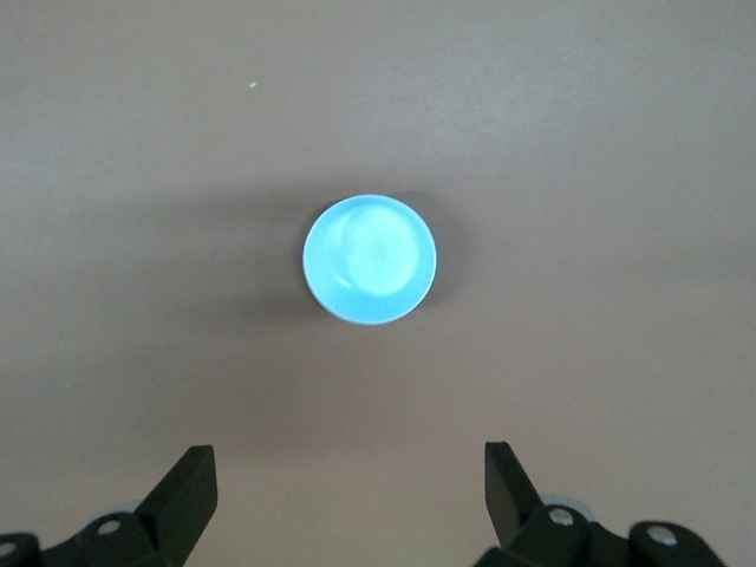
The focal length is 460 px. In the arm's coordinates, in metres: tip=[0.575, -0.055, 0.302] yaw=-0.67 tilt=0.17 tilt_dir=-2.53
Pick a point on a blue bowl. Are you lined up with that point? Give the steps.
Blue bowl: at (369, 259)
Spot straight below the gripper: (381, 261)
Gap right in the picture ≈ -0.013 m
Gap up in the picture ≈ 0.001 m
Picture right, in the arm's axes = (cos(yaw), sin(yaw)) = (cos(-0.67), sin(-0.67)) = (0.784, -0.621)
Picture up, in the arm's axes = (-sin(yaw), cos(yaw)) = (0.621, 0.784)
Move = gap right * picture right + gap up * picture up = -0.013 * (0.784, -0.621) + 0.001 * (0.621, 0.784) = (-0.010, 0.009) m
New position = tip + move = (0.575, -0.055) + (-0.010, 0.009) = (0.565, -0.046) m
Length of the move = sqrt((-0.010)^2 + 0.009^2) = 0.013 m
Lined up (within 0.02 m)? 0.013 < 0.02, so yes
